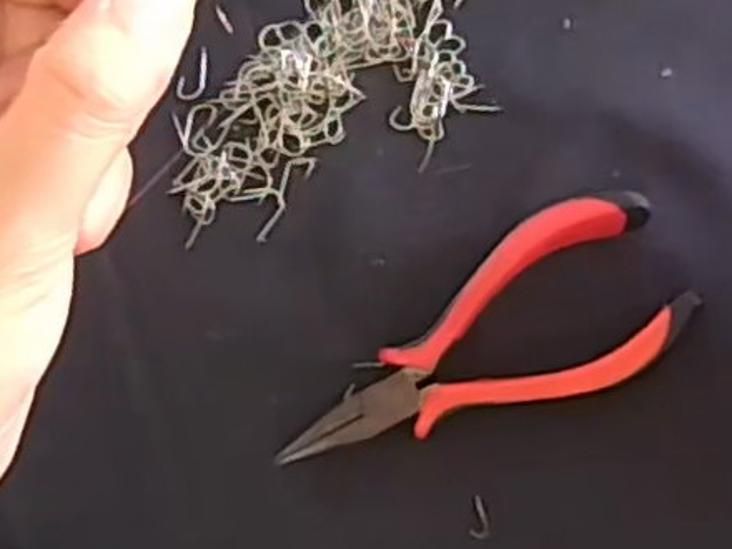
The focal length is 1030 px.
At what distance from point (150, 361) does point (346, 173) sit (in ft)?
0.255

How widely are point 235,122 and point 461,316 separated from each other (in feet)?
0.287

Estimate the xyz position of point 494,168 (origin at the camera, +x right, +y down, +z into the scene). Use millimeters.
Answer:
(37, -31, 298)

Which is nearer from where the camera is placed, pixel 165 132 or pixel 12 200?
pixel 12 200

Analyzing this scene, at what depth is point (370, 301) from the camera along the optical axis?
0.966 ft

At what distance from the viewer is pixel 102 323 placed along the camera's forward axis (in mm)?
295

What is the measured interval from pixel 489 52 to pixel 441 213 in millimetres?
51

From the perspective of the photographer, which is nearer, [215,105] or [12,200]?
[12,200]

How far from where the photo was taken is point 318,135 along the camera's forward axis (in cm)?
30.0

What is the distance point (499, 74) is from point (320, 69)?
0.053 metres

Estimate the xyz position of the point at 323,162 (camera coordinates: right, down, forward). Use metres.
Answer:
(-0.012, -0.033, 0.299)

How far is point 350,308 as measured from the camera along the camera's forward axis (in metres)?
0.295

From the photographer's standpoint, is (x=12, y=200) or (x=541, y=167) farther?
(x=541, y=167)

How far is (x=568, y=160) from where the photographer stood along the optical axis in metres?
0.298

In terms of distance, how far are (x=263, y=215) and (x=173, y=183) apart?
0.027m

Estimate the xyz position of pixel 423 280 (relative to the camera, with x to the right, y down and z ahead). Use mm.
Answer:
(16, 2, 294)

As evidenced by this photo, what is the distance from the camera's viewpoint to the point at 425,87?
0.985ft

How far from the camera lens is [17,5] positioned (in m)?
0.193

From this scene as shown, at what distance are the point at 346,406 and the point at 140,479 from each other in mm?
63

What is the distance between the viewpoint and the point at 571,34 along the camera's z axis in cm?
30.3

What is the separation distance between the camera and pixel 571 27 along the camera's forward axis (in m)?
0.303
